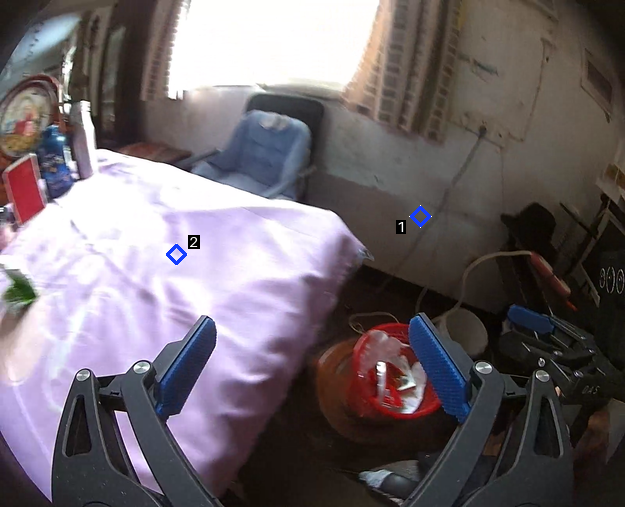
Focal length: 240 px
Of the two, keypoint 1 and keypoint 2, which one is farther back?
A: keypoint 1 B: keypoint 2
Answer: A
